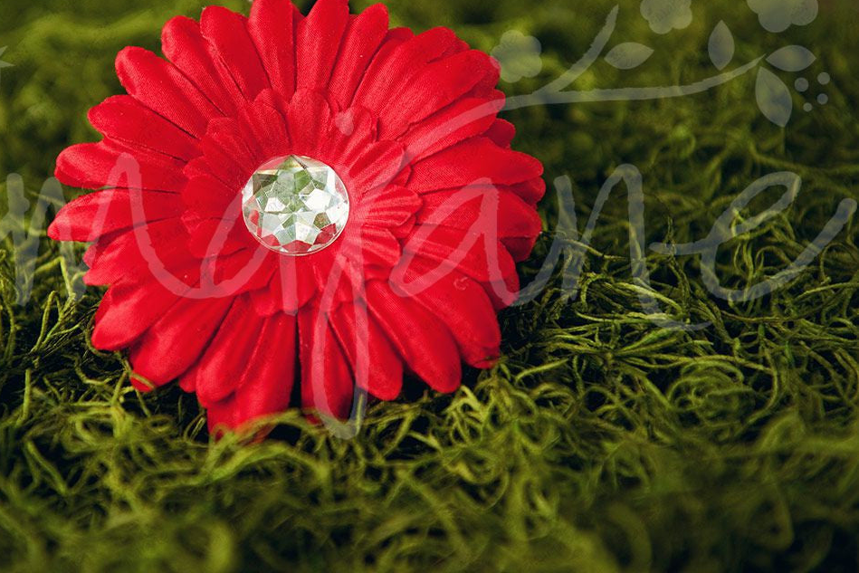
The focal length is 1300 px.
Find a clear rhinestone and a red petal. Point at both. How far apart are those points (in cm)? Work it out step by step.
Clear rhinestone: at (295, 205), depth: about 27.1 cm
Red petal: at (472, 167), depth: about 26.8 cm
Gap in the image plane: about 3.8 cm
Depth gap = 27.1 - 26.8 = 0.3 cm
Distance = sqrt(gap in the image plane^2 + depth gap^2) = sqrt(3.8^2 + 0.3^2) = 3.8 cm
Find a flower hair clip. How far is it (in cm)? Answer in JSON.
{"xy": [302, 209], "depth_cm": 27.0}
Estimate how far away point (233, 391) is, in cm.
26.6
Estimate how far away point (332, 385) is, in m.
0.265
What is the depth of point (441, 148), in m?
0.273
